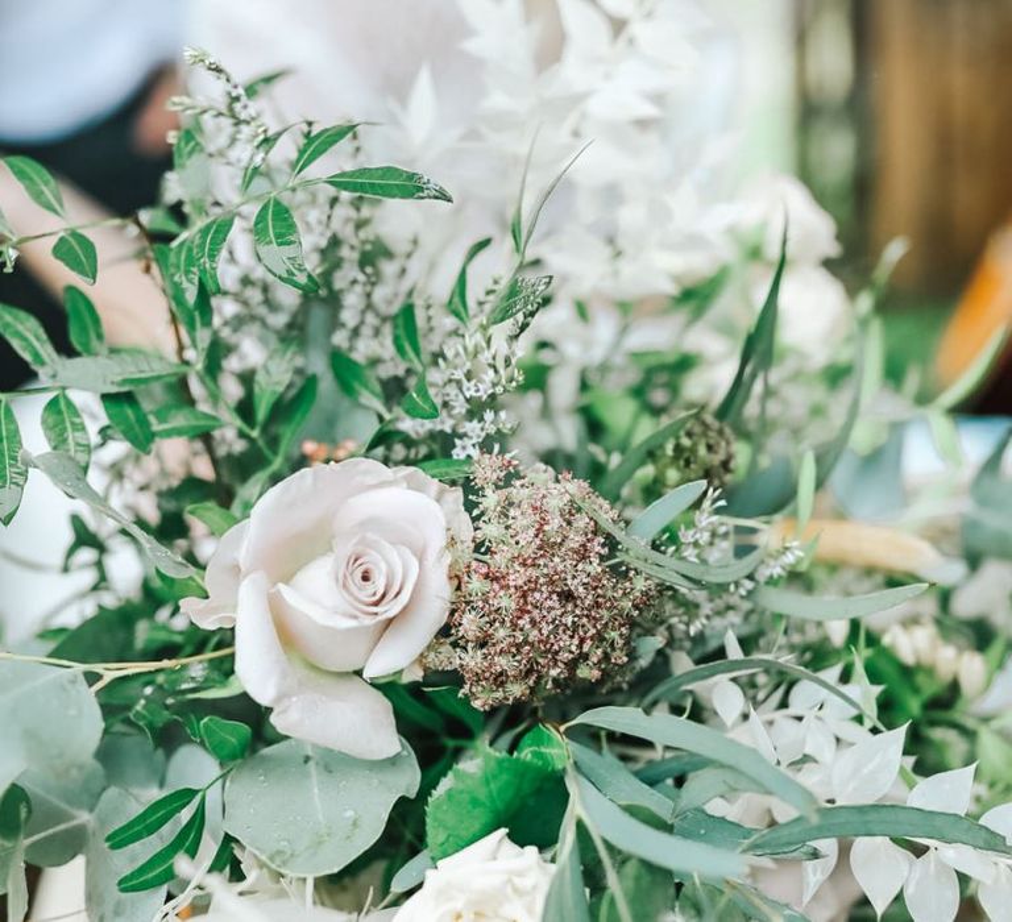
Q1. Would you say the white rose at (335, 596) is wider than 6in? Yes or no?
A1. No.

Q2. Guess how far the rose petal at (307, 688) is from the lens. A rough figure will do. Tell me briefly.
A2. Maybe 16in.

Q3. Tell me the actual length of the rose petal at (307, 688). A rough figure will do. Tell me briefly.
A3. Best guess, 2in.

